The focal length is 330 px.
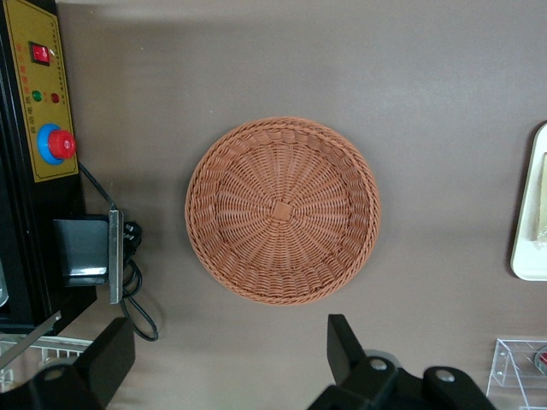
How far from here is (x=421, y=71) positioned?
0.49 m

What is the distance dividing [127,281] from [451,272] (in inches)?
22.34

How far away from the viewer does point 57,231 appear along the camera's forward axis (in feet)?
1.61

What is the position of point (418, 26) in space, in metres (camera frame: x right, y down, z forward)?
(0.207, -0.266, 0.477)

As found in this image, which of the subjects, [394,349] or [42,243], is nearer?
[42,243]

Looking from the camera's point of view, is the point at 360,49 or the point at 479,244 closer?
the point at 360,49

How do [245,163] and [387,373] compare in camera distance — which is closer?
[387,373]

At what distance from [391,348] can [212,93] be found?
543 mm

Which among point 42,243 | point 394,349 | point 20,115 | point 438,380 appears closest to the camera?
point 438,380

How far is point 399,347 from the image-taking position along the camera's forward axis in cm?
60.6

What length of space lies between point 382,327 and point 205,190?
39.7 centimetres

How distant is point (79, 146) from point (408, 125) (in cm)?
52.7

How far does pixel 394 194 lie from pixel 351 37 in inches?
9.79

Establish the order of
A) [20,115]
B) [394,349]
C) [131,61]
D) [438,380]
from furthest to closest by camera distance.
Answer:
1. [394,349]
2. [131,61]
3. [20,115]
4. [438,380]

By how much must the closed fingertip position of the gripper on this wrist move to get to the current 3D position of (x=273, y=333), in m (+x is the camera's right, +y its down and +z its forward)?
(0.009, 0.177, 0.447)

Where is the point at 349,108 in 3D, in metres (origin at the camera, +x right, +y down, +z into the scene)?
(0.114, -0.155, 0.509)

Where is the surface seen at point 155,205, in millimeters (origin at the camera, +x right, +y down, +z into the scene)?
(-202, -7, 559)

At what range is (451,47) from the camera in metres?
0.48

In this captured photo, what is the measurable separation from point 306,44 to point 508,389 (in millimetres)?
713

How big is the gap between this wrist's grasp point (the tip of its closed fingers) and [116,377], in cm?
6.3

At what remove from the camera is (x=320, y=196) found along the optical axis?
0.53 metres

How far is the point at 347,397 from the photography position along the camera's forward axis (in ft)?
0.28

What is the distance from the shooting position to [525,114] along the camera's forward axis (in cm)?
50.0

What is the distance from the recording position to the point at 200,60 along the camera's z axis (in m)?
0.50

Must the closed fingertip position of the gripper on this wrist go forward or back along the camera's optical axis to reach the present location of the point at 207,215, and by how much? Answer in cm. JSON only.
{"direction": "forward", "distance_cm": 36.4}

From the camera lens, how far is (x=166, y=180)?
548mm

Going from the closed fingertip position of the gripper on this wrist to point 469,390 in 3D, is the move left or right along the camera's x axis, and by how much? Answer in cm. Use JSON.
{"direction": "right", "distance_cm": 6.7}
